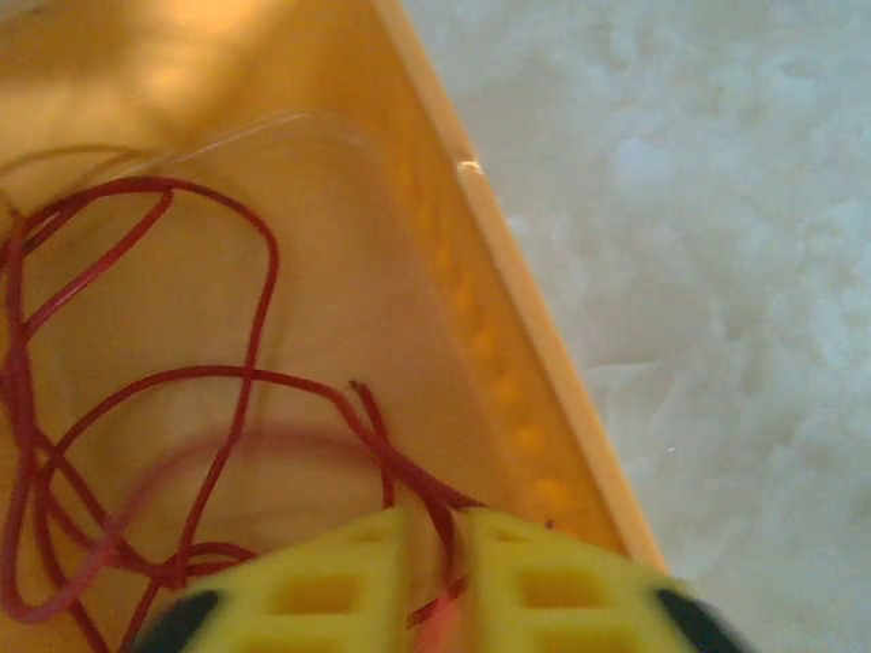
wrist camera vertical offset from the gripper's centerline to the translucent plastic tub at 306,108
a. 62 mm up
b. 62 mm down
a
the depth at the translucent plastic tub at 306,108?
a. 109 mm
b. 184 mm
b
You're trying to reach the translucent plastic tub at 306,108. Move left or right?
a. right
b. left
b
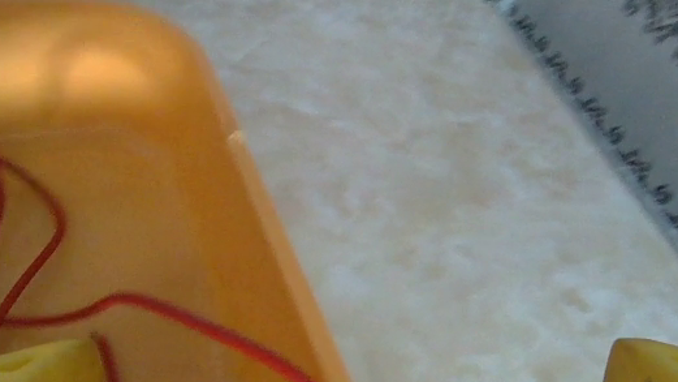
wrist camera vertical offset from the gripper's centerline to the orange bin at 94,94
[millimeters]
11 mm up
the depth at the orange bin at 94,94?
a. 344 mm
b. 207 mm
b
You're trying to reach the orange bin at 94,94. Move left or right?
a. right
b. left
b
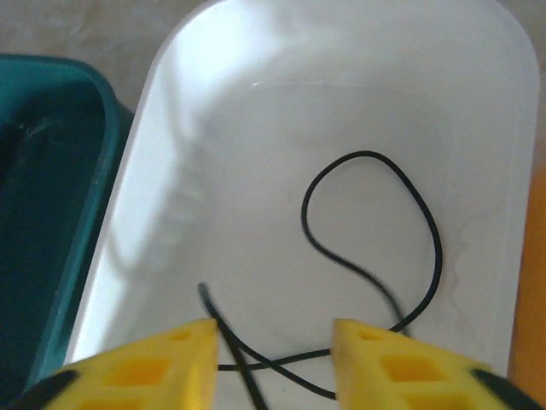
wrist camera vertical offset from the gripper's centerline to the white tray at 264,90
a. 48 mm down
b. 48 mm up
b
the depth at the white tray at 264,90?
a. 210 mm
b. 129 mm
c. 80 mm
a
